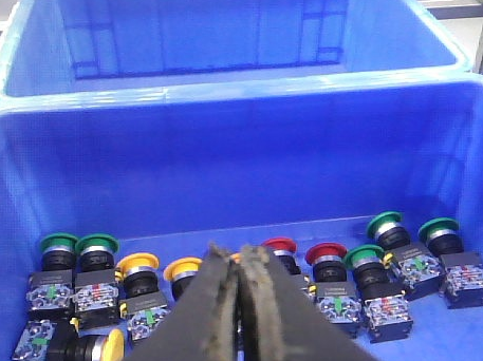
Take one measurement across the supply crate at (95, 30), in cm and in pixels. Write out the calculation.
Actual span ≈ 43.2 cm
Opposite edges: (5, 37), (426, 10)
Span in the image = √((426 - 5)² + (37 - 10)²) = 422 px
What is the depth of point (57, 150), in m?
0.43
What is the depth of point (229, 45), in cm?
74.9
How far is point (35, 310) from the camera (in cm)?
41.6
